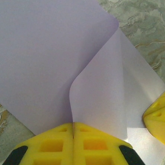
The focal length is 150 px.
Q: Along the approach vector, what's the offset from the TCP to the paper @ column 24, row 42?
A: 2.2 cm.
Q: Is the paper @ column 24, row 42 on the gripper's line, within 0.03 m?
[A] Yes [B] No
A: B
